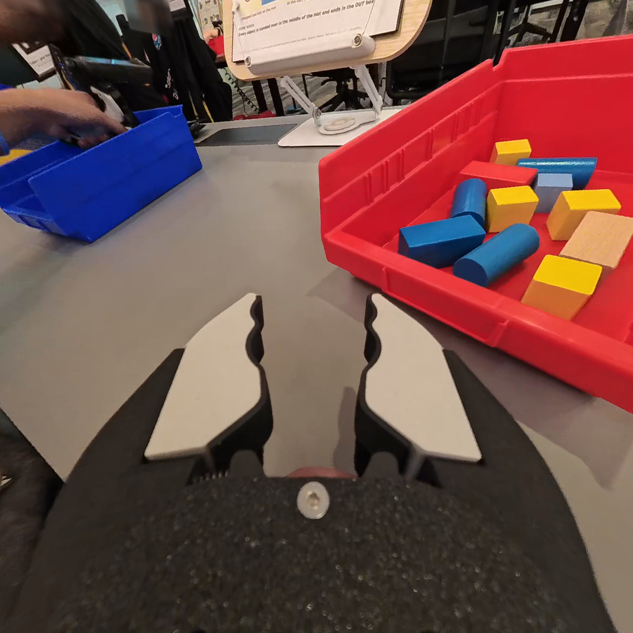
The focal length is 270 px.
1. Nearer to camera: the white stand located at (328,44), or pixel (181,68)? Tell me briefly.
It looks like the white stand located at (328,44) is nearer.
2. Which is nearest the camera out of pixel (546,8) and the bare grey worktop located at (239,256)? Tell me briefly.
The bare grey worktop located at (239,256) is closer.
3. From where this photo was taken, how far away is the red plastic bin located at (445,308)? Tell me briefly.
Roughly 164 millimeters.
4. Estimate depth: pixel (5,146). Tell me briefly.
Close to 398 millimeters.
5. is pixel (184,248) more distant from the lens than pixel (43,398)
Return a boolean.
True
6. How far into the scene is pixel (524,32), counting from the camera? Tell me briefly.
The depth is 2989 millimeters.
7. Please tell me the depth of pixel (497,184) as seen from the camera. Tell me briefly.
It's about 258 millimeters away.
